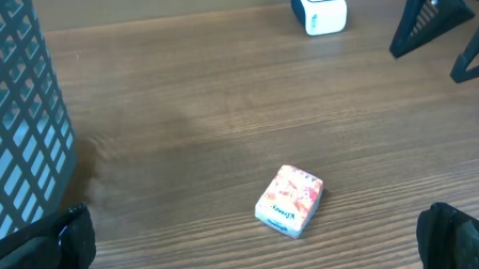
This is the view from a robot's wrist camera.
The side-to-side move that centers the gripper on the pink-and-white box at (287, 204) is 2.9 centimetres to the right.
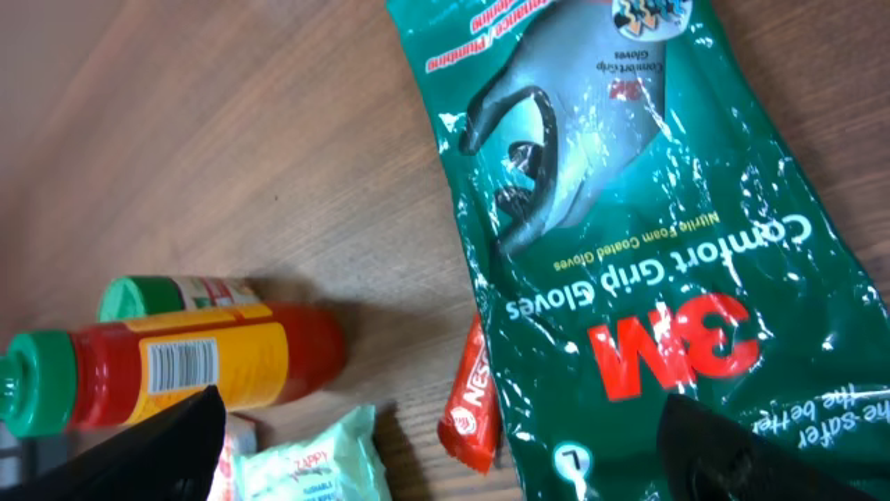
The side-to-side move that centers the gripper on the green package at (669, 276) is 8.7 centimetres to the right.
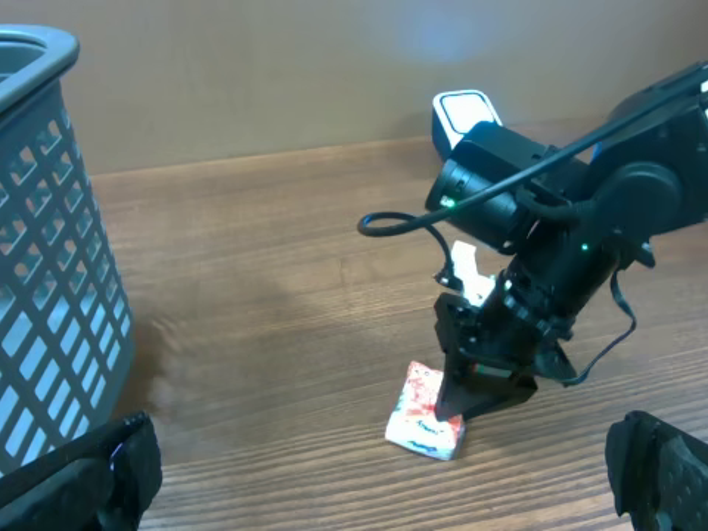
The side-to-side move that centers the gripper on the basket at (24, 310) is 21.4 centimetres to the left.
